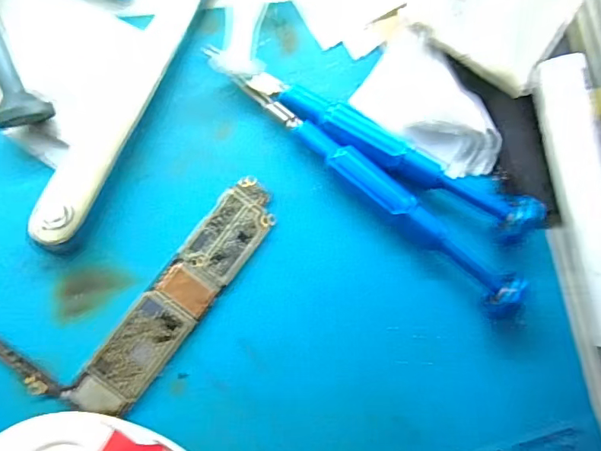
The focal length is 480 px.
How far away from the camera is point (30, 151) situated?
6.01 inches

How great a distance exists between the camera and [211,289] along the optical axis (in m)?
0.151

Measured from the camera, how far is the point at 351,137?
0.156 metres

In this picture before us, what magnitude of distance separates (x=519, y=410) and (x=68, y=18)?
0.198 metres

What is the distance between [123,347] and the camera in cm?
14.5

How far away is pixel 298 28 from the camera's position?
17.1 centimetres

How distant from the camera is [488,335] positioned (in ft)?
0.544

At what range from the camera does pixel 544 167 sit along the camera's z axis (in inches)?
6.75

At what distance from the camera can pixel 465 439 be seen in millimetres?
159

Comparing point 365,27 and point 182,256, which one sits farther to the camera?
point 365,27

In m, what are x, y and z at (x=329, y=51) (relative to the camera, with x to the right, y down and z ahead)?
(0.011, -0.062, 0.172)

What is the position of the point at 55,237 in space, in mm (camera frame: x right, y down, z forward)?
(-71, 3, 138)

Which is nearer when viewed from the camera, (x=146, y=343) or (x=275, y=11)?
(x=146, y=343)

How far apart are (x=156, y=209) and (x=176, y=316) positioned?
0.035 metres

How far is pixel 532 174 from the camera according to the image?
0.570ft

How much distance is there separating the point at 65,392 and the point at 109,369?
0.014 meters

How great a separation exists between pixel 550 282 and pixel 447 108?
0.238 ft

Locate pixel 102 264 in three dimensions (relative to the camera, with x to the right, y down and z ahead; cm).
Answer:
(-6.2, 1.2, 15.1)

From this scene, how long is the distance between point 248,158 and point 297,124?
0.066ft

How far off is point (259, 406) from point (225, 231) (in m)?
0.056
